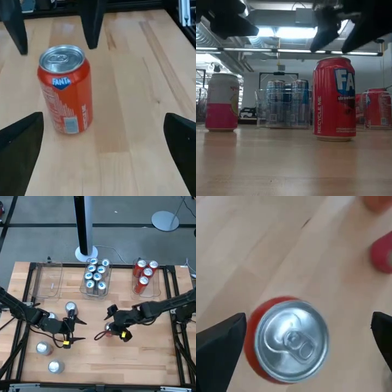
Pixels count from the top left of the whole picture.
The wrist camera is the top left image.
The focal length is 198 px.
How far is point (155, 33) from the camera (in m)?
0.488
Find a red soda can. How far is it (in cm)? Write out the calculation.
Location: (64, 89)
Edge pixels: (43, 93), (91, 85)
Size in pixels = √((91 − 43)² + (93 − 85)²) = 49 px
Physical size ≈ 6.0 cm
Distance from the camera = focal length × physical size ÷ size in pixels = 198 × 6.0 ÷ 49 = 24.2 cm
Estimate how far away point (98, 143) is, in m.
0.288
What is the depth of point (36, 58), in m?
0.446
